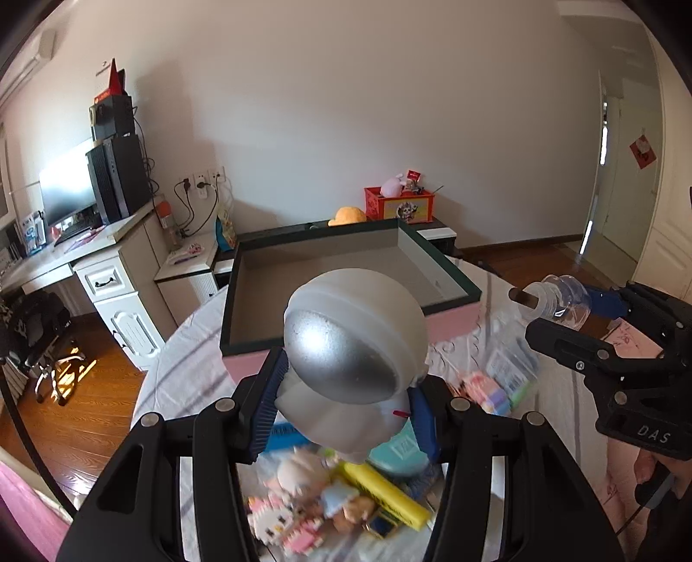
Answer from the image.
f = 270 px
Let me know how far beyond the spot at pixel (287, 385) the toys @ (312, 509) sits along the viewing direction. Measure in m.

Close to 0.039 metres.

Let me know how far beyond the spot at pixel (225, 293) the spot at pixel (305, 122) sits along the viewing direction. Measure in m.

Close to 0.759 metres.

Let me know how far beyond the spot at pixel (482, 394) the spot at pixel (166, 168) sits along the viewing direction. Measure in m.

Close to 0.891 metres.

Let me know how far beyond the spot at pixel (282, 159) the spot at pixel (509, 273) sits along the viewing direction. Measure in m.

Close to 0.405 metres.

